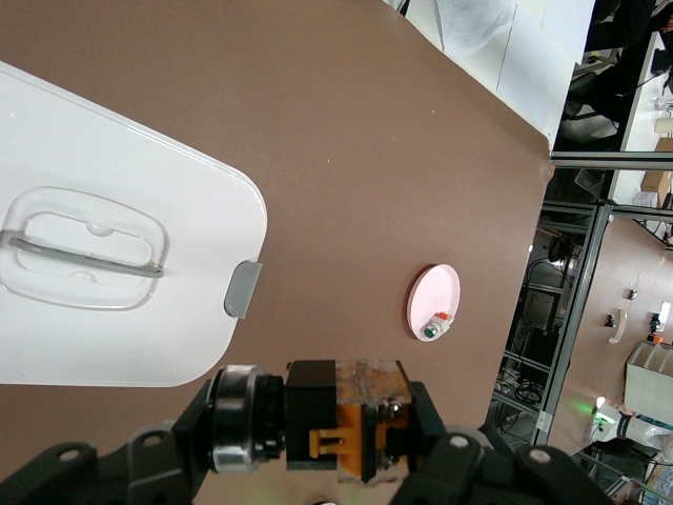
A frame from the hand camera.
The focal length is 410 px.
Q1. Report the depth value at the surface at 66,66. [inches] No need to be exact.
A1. 17

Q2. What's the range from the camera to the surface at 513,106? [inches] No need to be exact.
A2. 40

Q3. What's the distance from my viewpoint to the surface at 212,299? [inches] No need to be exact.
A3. 17

